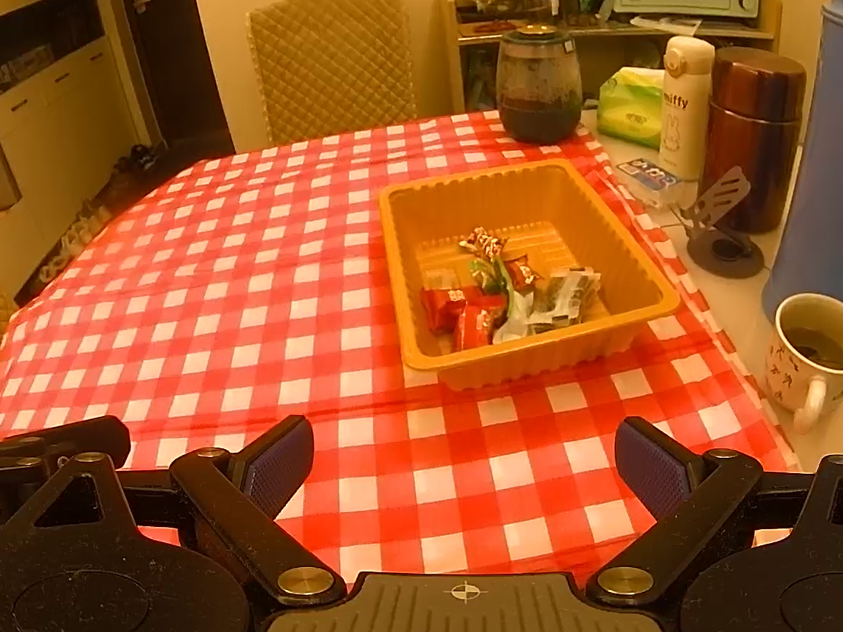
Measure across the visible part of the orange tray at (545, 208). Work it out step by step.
Physical size ≈ 21.7 cm
Edges: (391, 292), (645, 252)
Apparent size = sqrt((645 - 391)^2 + (292 - 252)^2) = 257 px
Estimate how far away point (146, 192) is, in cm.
262.9
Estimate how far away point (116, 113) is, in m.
2.65
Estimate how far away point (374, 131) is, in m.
0.88
